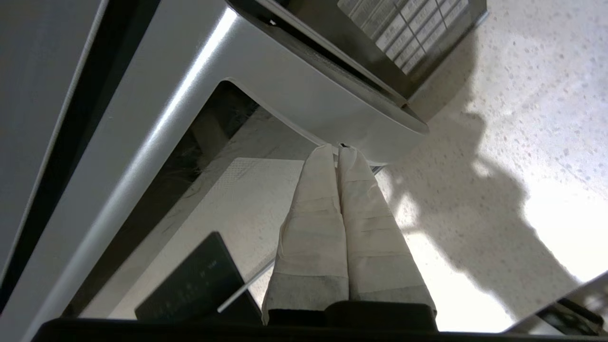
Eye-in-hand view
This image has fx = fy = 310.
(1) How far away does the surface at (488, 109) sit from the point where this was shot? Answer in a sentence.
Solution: The depth is 289 millimetres.
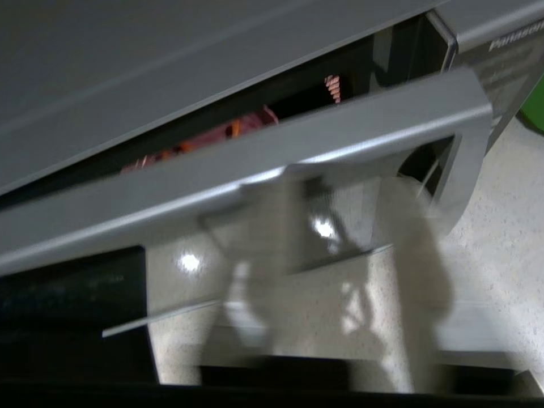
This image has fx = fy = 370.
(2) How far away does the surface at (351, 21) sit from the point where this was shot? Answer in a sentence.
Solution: The depth is 198 millimetres.
